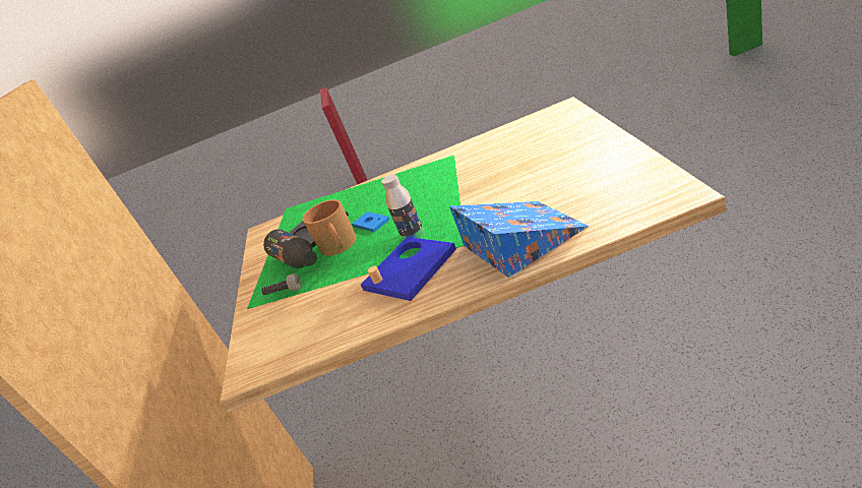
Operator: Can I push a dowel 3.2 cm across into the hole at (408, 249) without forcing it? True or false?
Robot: True.
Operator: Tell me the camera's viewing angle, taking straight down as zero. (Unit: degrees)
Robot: 59
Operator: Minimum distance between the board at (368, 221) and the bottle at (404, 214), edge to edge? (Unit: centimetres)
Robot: 7.5
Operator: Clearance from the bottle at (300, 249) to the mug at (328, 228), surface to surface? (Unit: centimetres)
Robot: 0.9
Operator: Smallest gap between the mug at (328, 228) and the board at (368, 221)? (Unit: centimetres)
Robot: 1.7
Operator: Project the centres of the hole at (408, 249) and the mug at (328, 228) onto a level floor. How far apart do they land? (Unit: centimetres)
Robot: 19.9
